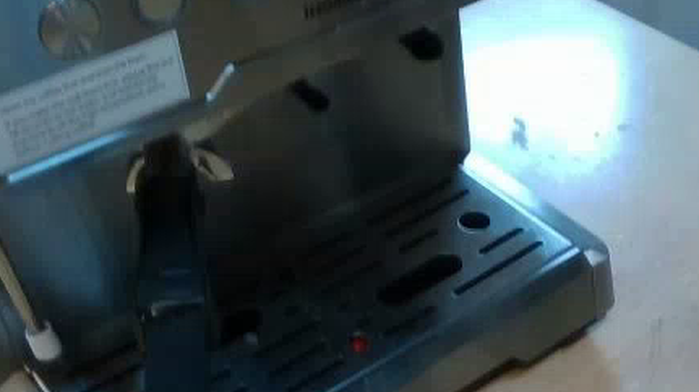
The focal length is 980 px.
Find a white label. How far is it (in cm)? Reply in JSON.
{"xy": [78, 109], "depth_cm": 31.1}
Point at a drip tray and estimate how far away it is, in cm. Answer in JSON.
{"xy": [550, 298], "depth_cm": 53.6}
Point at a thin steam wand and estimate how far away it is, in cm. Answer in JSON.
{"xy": [5, 268], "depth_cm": 43.2}
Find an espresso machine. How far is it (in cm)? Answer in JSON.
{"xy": [274, 15], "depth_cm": 34.0}
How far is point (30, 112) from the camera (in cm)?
30.1
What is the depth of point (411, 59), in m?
0.545
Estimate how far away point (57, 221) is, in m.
0.451
